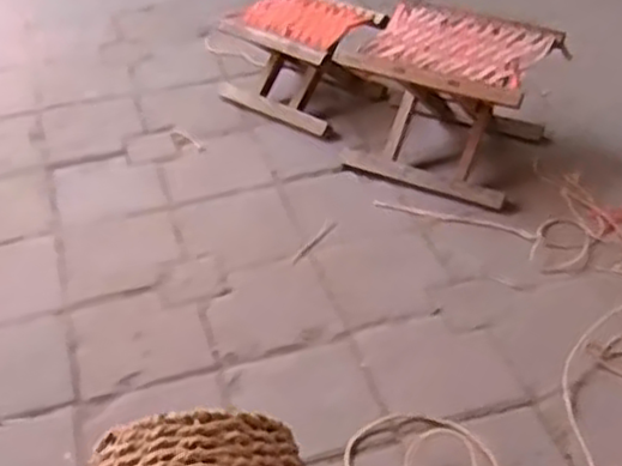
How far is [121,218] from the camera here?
1.51 metres

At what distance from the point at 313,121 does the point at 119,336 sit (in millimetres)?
658

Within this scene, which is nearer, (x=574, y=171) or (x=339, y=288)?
(x=339, y=288)

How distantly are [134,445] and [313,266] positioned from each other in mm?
937

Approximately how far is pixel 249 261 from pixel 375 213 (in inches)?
10.06

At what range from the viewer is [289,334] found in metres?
1.28

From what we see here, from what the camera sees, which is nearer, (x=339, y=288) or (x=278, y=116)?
(x=339, y=288)

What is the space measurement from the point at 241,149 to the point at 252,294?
0.42 m

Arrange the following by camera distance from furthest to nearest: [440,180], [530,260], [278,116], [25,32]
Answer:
[25,32], [278,116], [440,180], [530,260]

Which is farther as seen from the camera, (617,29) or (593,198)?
(617,29)

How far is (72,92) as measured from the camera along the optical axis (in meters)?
1.88

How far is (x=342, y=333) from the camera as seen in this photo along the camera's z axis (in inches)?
49.78

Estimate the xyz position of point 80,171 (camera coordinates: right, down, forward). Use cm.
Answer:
(-45.7, -12.0, 166.5)

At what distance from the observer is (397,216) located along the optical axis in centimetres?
149.5

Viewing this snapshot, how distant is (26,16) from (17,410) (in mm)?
1311

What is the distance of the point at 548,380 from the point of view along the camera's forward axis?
119.6 centimetres

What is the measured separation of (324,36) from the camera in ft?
5.45

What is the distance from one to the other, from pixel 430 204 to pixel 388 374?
40.4cm

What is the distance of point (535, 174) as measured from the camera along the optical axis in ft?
5.25

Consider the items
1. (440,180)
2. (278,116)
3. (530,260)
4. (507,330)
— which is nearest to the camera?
(507,330)

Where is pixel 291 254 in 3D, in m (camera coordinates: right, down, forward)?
(-0.032, 0.037, 1.399)

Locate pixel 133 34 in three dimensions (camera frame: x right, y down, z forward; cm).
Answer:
(-43.8, -48.8, 208.8)

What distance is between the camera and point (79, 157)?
169.3cm
